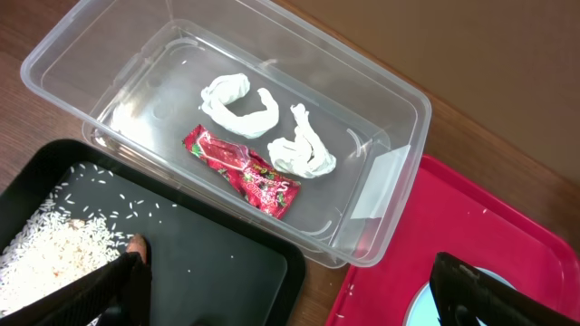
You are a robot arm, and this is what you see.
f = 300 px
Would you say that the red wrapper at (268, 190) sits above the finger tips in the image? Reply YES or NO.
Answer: YES.
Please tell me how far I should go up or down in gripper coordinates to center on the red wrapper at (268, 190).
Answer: 9.6 centimetres down.
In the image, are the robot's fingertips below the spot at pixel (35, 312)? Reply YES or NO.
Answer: NO.
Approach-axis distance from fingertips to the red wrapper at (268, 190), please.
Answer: 20.6 centimetres.
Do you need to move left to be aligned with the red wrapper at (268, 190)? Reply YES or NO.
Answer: YES.
